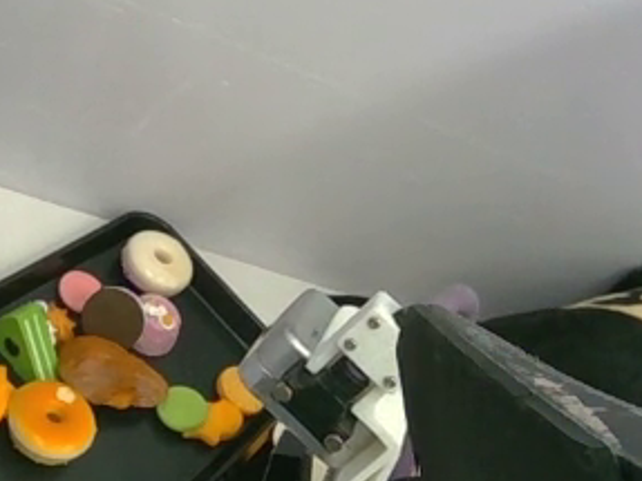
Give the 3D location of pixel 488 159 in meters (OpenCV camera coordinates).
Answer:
(0.151, -0.077, 0.958)

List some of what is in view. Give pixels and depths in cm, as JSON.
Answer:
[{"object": "green wedge", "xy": [23, 338], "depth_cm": 74.3}, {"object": "orange doughnut", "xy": [50, 421], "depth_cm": 71.6}]

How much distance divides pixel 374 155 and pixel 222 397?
0.265 m

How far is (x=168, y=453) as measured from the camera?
2.629 feet

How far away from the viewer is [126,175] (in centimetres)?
89.0

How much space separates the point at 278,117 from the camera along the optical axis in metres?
0.871

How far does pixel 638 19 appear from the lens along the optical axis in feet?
2.833

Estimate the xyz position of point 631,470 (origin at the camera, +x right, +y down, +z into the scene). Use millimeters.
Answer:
(26, 20, 92)

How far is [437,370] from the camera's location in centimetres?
13.8

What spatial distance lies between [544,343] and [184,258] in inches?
13.25

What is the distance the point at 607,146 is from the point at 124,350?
0.494 meters

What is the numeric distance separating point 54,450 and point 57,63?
0.315 metres

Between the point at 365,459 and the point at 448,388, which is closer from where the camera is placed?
the point at 448,388

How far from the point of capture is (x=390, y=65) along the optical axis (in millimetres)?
851

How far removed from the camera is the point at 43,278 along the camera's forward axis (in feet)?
2.709

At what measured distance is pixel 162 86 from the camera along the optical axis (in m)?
0.820
